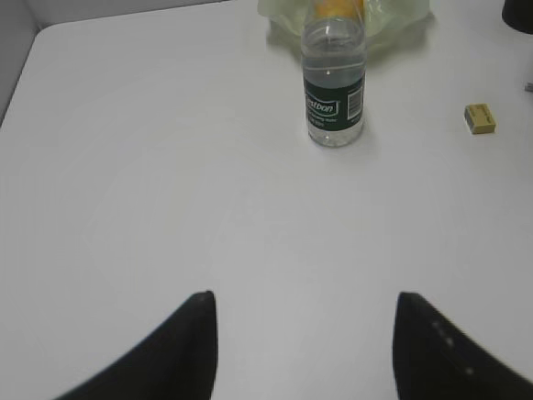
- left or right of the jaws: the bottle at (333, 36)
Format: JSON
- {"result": "right"}
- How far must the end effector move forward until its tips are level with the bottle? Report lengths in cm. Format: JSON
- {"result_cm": 30.5}
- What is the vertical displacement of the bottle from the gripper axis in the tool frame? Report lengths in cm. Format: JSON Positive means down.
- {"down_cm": -7.1}
